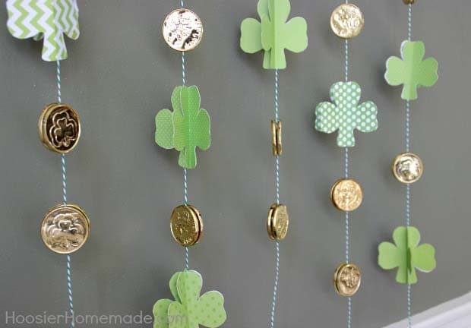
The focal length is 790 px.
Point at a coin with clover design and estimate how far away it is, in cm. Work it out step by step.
Location: (59, 127)
Endpoints: (55, 103), (63, 152)
Size in the image = sqrt((63 - 55)**2 + (152 - 103)**2) = 50 px
Real size ~ 3.6 cm
Depth = focal length * real size / size in the image = 790 * 3.6 / 50 = 56.9 cm
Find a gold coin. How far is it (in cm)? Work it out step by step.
Location: (64, 228)
Endpoints: (51, 250), (79, 207)
Size in the image = sqrt((79 - 51)**2 + (250 - 207)**2) = 51 px
Real size ~ 3.8 cm
Depth = focal length * real size / size in the image = 790 * 3.8 / 51 = 58.9 cm
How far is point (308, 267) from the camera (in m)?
0.76
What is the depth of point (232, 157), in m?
0.70
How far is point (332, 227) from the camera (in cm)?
77.9
